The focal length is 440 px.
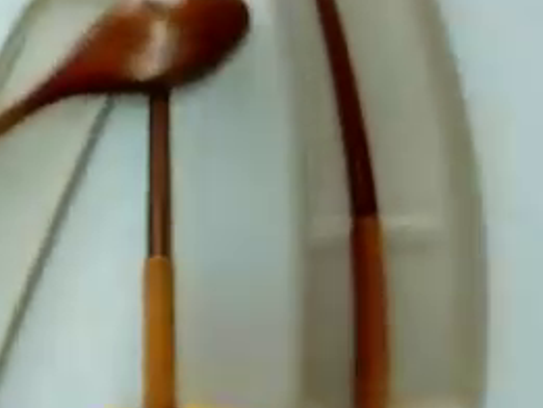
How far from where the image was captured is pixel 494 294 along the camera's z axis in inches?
4.81

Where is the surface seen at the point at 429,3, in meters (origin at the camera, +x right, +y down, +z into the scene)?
(0.063, -0.073, 0.144)

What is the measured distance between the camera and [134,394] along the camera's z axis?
0.116 metres

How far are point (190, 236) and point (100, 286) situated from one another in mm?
32

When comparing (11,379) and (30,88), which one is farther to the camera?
(30,88)

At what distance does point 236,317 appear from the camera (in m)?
0.122

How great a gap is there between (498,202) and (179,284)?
10.4 cm

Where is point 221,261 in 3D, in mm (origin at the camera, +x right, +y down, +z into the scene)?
(-14, 17, 125)

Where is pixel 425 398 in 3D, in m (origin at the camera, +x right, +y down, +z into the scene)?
(0.049, 0.056, 0.115)

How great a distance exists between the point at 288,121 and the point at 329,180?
0.073ft

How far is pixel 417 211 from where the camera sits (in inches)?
5.02

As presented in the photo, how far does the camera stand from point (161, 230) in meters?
0.124

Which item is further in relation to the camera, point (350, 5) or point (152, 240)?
point (350, 5)

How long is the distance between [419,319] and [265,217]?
5.5 cm

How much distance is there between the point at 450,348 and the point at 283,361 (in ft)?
0.168

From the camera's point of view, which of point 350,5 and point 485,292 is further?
point 350,5

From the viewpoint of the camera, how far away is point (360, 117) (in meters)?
0.130

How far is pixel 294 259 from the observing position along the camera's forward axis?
125mm

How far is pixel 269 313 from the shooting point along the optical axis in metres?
0.122

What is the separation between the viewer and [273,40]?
14.0cm

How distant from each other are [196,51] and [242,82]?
1.8cm
